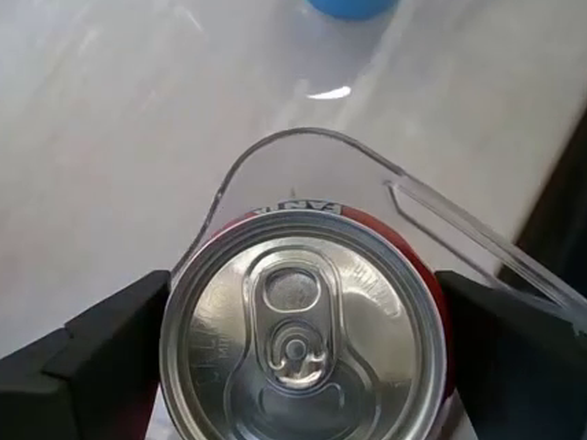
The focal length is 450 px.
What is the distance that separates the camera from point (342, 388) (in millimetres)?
88

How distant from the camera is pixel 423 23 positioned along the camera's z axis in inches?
10.37

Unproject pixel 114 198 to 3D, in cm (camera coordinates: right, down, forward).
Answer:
(-10.5, -1.3, 25.5)

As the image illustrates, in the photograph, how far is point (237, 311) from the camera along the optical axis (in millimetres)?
90

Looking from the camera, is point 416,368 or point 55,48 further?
point 55,48

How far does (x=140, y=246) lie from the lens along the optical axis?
25.5 centimetres

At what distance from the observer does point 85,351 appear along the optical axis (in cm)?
6.5

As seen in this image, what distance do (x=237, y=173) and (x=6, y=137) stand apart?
141 mm

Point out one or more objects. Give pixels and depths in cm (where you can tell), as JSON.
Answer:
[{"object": "red Fanta can", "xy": [301, 336], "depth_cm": 8.8}, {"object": "clear plastic bin", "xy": [431, 206]}]

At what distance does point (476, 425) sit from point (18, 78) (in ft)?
0.95

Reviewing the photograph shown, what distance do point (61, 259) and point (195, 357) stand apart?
0.660 feet

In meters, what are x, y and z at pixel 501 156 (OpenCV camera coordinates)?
(0.120, -0.037, 0.263)

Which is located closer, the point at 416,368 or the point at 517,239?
the point at 416,368

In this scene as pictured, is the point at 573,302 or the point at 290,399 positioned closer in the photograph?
the point at 290,399

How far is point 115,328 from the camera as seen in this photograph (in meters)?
0.07

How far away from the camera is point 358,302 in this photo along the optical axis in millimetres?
90

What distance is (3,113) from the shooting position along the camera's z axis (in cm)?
25.5

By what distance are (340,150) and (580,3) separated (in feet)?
0.54
